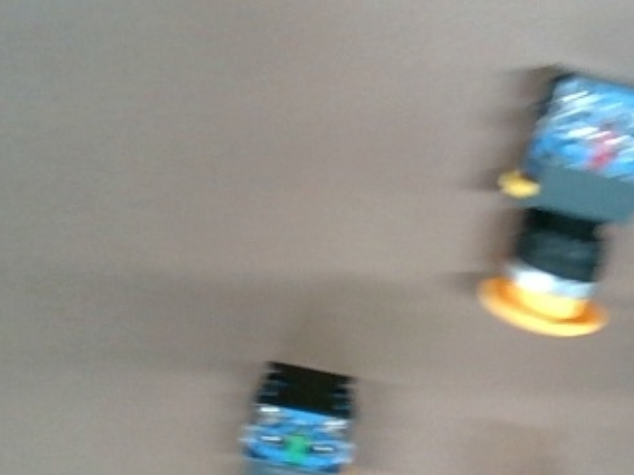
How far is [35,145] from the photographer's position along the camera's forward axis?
256 mm

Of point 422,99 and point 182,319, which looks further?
point 182,319

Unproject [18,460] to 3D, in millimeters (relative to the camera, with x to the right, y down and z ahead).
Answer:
(-121, 91, 305)

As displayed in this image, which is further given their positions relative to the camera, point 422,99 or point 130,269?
point 130,269

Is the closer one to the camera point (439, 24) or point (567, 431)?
point (439, 24)

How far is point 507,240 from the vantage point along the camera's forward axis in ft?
0.83

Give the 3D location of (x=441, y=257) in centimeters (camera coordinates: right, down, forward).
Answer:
(4.3, 0.7, 25.8)

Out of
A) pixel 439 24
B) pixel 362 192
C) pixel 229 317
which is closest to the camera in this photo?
pixel 439 24

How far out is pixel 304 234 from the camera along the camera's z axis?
0.26m

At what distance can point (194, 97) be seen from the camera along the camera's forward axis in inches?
9.66

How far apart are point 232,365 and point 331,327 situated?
0.04 metres

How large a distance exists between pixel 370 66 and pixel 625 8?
79 mm

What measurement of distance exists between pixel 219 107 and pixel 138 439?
0.14m

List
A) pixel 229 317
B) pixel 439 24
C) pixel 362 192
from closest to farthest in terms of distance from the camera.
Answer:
pixel 439 24 → pixel 362 192 → pixel 229 317

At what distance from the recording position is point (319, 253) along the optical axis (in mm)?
262

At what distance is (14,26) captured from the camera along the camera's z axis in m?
0.24

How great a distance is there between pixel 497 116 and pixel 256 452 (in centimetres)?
14.1

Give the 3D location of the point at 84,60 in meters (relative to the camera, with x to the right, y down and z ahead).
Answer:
(-0.073, -0.055, 0.244)

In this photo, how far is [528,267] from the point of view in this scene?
228 mm

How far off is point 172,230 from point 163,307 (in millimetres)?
31

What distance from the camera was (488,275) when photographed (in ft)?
0.85

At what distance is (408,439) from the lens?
287mm

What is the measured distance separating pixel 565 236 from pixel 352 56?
8.6 centimetres
